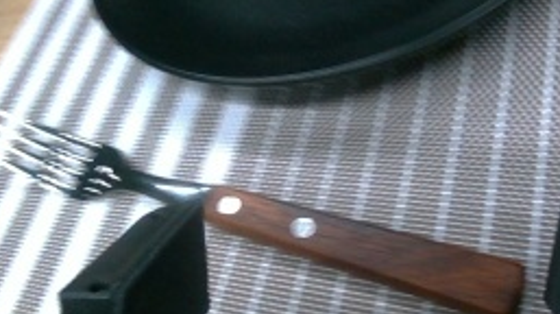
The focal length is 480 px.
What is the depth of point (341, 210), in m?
0.149
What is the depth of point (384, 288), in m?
0.135
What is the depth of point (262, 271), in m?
0.148
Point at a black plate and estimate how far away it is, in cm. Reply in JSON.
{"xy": [234, 16], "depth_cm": 18.6}
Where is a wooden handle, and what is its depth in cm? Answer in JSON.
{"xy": [467, 280], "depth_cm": 12.2}
